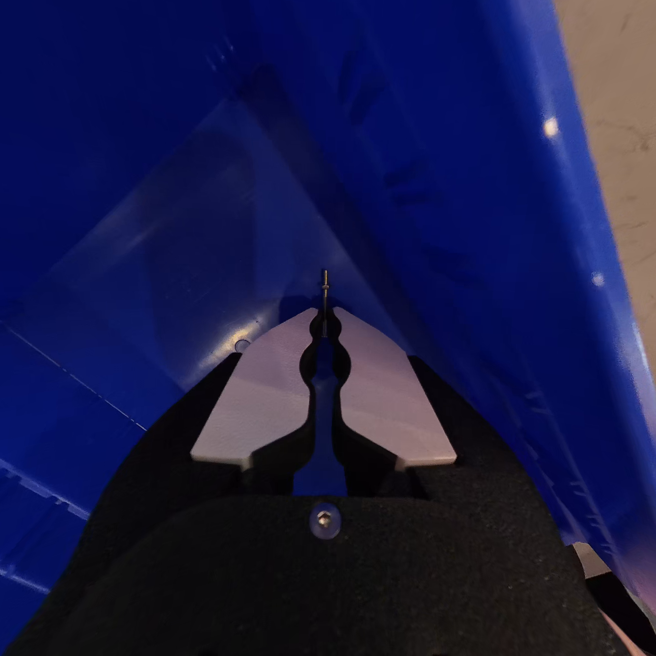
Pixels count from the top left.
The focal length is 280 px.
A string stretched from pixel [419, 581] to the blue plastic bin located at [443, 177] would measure 0.069m.
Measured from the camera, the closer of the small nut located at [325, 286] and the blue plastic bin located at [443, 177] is the blue plastic bin.
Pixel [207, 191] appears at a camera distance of 0.124m.
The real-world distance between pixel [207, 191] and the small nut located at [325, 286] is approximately 0.068m.
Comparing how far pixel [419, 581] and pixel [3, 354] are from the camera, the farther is pixel [3, 354].
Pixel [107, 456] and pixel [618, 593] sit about 0.477m from each other.
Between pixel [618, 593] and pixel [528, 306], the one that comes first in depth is pixel [528, 306].
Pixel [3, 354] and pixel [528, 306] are 0.221m apart.
